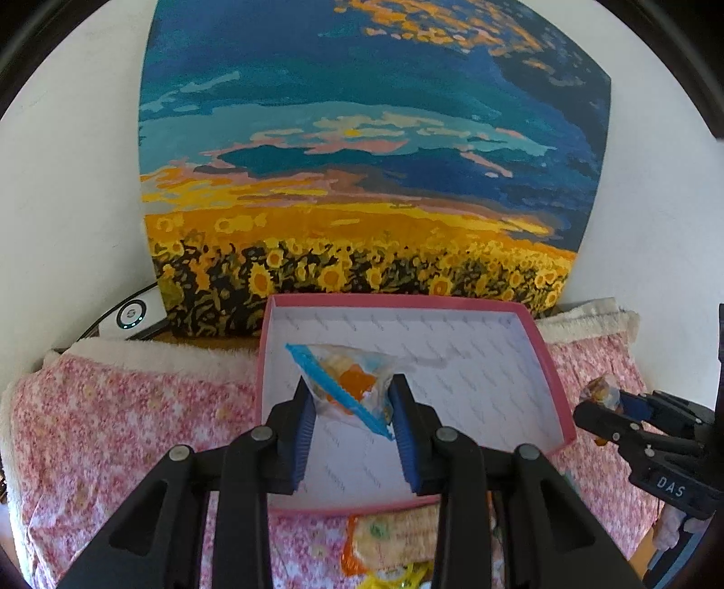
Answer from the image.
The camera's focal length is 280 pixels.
<question>distance from point column 340, row 220 to point column 522, row 398?
A: 357 mm
B: 514 mm
C: 740 mm
D: 248 mm</question>
<answer>D</answer>
<question>Of point column 235, row 318 and point column 585, row 287, is the latter farther from the camera?
A: Yes
B: No</question>
<answer>A</answer>
<question>I'd like the distance from the camera to point column 241, row 352.
A: 492 mm
B: 105 mm
C: 227 mm
D: 48 mm</question>
<answer>C</answer>
